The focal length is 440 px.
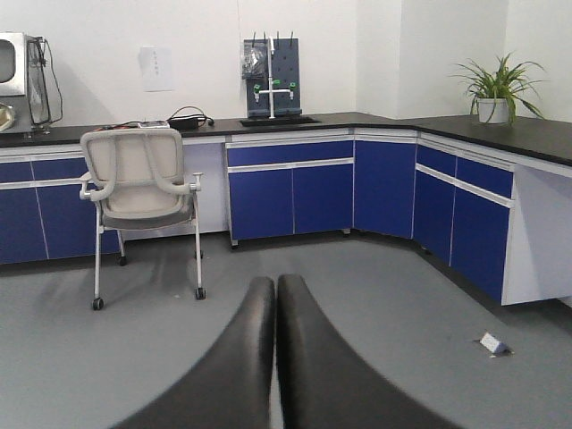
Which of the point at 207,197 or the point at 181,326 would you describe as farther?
the point at 207,197

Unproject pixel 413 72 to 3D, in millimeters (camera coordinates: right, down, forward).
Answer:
(820, -727, 2647)

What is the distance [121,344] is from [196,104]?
184.5 centimetres

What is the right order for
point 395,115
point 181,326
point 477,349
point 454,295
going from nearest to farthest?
1. point 477,349
2. point 181,326
3. point 454,295
4. point 395,115

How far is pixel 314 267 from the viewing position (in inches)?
95.94

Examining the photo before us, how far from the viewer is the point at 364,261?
247.6 cm

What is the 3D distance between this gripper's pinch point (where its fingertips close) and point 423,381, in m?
1.600

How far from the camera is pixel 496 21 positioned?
263.1 centimetres

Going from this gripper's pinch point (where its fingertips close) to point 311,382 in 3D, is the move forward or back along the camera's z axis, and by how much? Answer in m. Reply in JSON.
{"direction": "back", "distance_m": 0.052}

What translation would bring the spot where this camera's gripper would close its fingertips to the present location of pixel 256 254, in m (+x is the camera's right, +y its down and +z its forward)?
(-0.114, 0.328, 2.518)

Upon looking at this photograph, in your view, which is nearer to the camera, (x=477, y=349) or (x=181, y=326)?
(x=477, y=349)

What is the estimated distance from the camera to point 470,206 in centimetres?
201.8

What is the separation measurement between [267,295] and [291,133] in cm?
252.0

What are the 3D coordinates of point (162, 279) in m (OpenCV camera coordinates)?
(-0.611, 0.456, 2.376)

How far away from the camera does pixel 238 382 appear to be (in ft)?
0.227

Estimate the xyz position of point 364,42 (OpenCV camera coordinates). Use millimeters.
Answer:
(614, -1059, 3083)

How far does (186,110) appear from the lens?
3150 mm

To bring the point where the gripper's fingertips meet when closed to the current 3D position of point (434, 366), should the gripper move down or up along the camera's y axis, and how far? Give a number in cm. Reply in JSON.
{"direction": "down", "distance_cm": 58.4}

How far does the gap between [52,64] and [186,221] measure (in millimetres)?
1583

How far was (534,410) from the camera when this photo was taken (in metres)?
1.354

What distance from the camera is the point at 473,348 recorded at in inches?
65.82

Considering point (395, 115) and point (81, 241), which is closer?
point (81, 241)

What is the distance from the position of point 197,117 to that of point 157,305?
1246 mm

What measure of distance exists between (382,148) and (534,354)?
1316 mm

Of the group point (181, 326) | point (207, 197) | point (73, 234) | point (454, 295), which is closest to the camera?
point (181, 326)

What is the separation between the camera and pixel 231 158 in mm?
2565

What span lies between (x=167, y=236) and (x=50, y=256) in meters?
0.719
